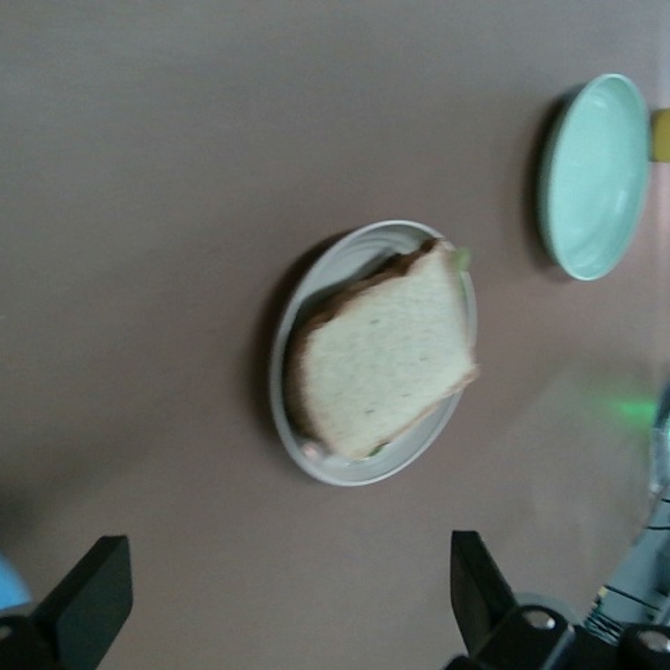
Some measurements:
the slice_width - 14.9 cm
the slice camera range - 35.1 cm
